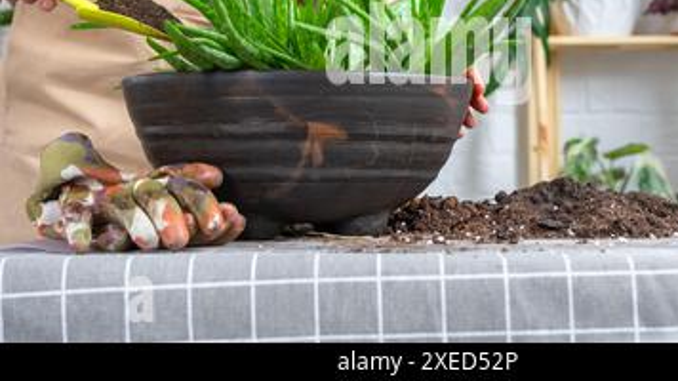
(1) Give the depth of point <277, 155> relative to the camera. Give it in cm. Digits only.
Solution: 165
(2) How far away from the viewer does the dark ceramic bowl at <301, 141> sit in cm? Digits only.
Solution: 165
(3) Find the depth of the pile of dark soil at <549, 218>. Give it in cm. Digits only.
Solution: 175
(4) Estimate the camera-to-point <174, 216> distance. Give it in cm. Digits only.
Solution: 156
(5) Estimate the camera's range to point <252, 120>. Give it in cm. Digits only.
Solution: 165
